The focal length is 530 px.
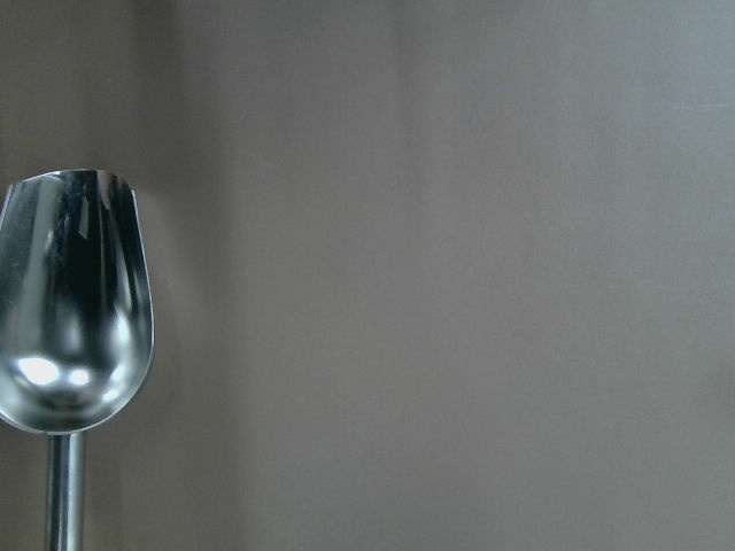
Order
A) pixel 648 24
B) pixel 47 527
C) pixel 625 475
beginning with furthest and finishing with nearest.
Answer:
pixel 625 475
pixel 648 24
pixel 47 527

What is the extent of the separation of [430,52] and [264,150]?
11.6 cm

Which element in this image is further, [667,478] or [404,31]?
[667,478]

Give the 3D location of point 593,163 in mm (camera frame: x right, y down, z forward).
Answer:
(140, -69, 332)

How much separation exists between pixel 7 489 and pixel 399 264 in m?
0.284

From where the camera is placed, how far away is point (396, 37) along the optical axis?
1.041 ft

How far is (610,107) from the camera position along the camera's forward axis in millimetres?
329

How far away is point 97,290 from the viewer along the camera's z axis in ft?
0.976

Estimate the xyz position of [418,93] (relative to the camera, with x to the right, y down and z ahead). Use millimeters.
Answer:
(30, -109, 321)

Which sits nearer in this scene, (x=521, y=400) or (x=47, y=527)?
(x=47, y=527)

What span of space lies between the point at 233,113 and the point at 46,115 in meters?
0.109

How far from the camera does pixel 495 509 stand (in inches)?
13.94

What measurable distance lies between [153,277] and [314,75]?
157 millimetres

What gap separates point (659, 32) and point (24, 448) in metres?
0.469

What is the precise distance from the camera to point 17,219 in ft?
0.968

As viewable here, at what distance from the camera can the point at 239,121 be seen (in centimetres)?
31.7

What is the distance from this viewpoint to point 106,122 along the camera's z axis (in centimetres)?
31.3

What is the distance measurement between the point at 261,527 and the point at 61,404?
0.148 metres

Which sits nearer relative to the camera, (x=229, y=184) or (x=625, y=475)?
(x=229, y=184)

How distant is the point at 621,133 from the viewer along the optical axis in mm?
331

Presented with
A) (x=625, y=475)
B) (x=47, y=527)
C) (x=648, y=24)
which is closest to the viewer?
(x=47, y=527)

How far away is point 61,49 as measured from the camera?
30.7 centimetres

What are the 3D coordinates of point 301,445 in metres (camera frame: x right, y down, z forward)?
(-0.043, 0.111, 0.342)
